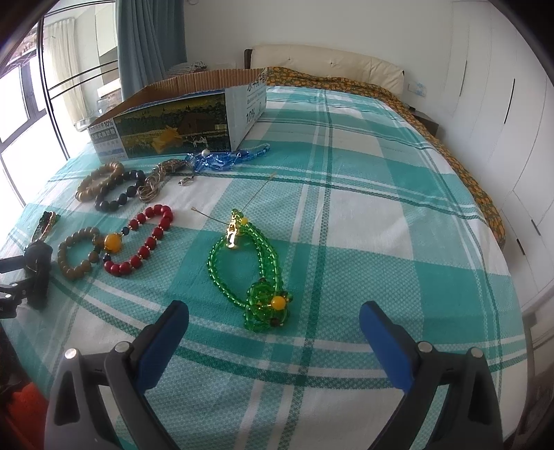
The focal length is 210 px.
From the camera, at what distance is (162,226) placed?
0.162m

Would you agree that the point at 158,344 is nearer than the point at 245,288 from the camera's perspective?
Yes

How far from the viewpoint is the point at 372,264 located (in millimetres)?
141

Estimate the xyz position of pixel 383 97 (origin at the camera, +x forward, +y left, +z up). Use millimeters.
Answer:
(1526, -1076, 1389)

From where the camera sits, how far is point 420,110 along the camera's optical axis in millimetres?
1731

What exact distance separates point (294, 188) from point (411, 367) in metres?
0.175

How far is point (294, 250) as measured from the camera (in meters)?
0.152

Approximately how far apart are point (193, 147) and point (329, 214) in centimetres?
19.3

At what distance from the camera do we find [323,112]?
366 mm

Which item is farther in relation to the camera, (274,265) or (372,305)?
(274,265)

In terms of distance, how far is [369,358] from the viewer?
9.9cm

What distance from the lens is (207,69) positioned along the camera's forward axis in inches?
72.46

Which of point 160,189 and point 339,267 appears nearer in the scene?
point 339,267

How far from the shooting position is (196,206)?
0.184 m

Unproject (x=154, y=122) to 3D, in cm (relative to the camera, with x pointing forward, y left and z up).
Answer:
(21.5, 15.4, 15.2)

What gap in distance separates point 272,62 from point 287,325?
2.411m

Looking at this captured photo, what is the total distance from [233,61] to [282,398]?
273.9 centimetres
